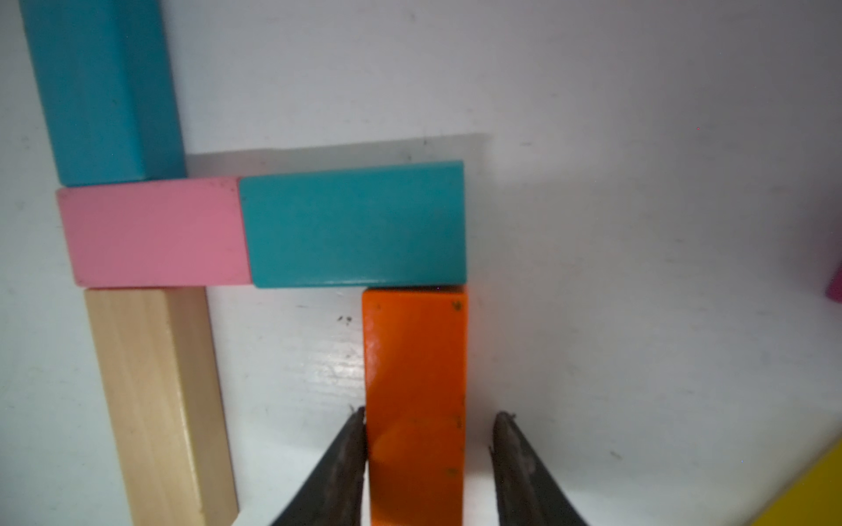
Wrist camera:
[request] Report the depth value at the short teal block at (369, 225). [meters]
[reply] about 0.077m
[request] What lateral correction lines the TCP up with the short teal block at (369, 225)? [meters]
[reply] 0.018m to the left
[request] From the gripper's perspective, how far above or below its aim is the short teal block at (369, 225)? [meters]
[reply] 0.061m up
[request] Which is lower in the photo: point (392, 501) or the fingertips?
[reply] point (392, 501)
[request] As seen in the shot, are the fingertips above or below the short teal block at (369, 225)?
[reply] below
